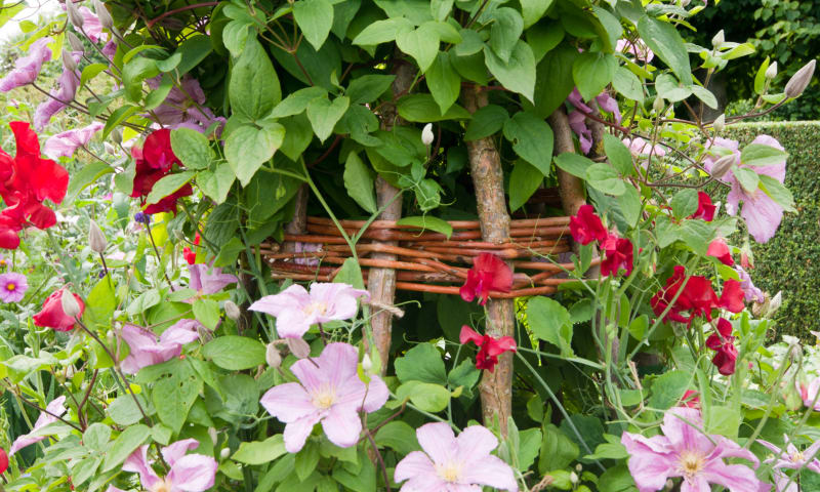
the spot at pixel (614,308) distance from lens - 33.9 in
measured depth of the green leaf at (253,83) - 32.2 in
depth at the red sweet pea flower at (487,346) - 32.5 in
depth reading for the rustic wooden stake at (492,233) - 34.3 in
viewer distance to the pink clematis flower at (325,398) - 29.6 in
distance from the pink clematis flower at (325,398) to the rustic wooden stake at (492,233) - 9.3 in
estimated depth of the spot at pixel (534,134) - 33.8 in
